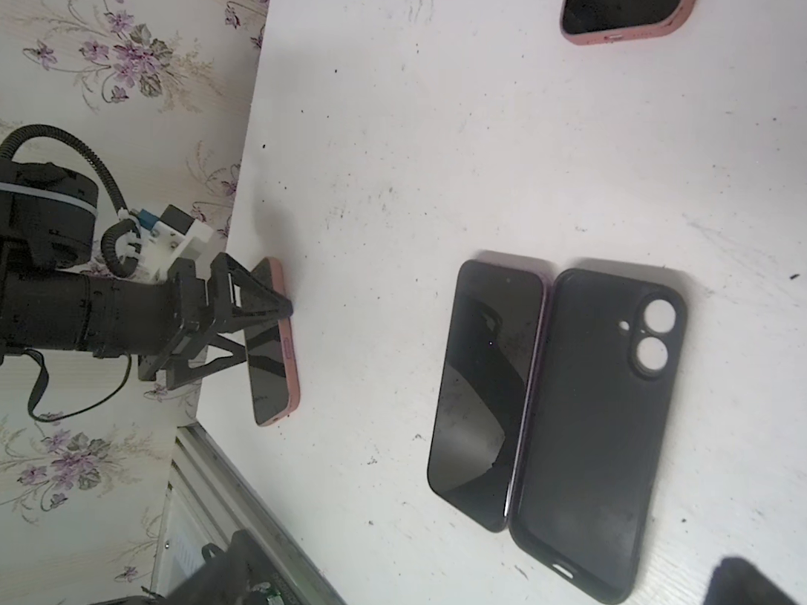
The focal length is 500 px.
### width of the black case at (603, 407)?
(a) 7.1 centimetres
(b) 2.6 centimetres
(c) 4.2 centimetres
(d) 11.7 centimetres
(a) 7.1 centimetres

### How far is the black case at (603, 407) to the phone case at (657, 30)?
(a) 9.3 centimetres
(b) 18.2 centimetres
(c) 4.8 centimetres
(b) 18.2 centimetres

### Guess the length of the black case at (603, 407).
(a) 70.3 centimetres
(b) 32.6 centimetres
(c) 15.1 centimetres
(c) 15.1 centimetres

